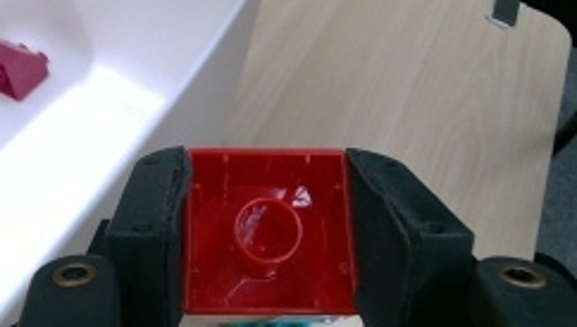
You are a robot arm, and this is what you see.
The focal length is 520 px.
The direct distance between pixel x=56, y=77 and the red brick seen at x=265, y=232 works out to 286 mm.
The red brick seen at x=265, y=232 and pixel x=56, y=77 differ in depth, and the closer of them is the red brick seen at x=265, y=232.
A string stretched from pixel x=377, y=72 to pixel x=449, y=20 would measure 102 mm.
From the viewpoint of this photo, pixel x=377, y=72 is 405 mm away.
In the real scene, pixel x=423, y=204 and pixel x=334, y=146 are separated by 291 mm, point to point.
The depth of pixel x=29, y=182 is 282 mm.
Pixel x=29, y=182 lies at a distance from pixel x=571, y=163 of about 1303 mm.
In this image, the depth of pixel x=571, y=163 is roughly 1306 mm.
